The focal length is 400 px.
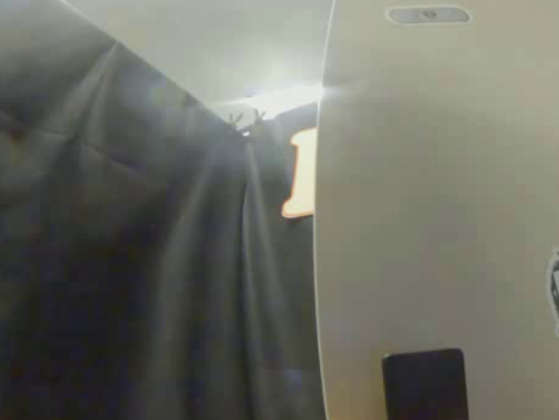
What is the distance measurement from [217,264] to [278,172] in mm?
388

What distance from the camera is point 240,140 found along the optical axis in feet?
4.42

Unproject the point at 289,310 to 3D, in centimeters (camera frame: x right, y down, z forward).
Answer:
(1.8, 29.0, 100.2)

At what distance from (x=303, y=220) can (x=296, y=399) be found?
554mm

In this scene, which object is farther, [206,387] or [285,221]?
[285,221]

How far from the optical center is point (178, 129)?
1106mm

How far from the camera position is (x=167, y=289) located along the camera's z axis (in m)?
0.91

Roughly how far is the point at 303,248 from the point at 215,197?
31.4 centimetres

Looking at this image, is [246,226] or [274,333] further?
[246,226]

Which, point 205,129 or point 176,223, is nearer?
point 176,223

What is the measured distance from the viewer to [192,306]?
3.078ft

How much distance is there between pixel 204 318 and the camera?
944 mm

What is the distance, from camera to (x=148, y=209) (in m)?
0.96

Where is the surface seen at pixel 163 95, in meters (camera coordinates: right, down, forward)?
(-0.355, -0.368, 1.049)

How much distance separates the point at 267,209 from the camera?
46.83 inches

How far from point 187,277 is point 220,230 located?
0.660 ft

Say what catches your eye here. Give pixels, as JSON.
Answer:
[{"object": "shoe cabinet door", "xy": [509, 237]}]

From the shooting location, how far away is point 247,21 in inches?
70.69
